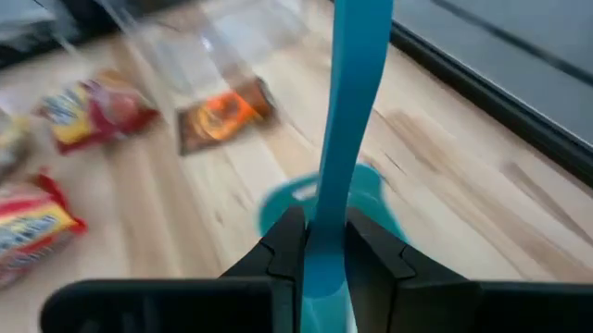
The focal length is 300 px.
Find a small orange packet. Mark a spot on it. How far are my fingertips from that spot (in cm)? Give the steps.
Where the fingertips would meet: at (326, 218), depth ≈ 10.9 cm
Small orange packet: at (222, 116), depth ≈ 36.7 cm
Forward = object depth − fingertip depth = 36.7 − 10.9 = 25.8 cm
Right of the fingertips ≈ -10.1 cm
Down from the fingertips ≈ -8.1 cm
Total distance = √(forward² + right² + down²) = √(25.8² + (-10.1)² + (-8.1)²) = 28.9 cm
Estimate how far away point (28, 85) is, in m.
0.467
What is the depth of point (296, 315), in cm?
6.6
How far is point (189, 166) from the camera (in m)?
0.341
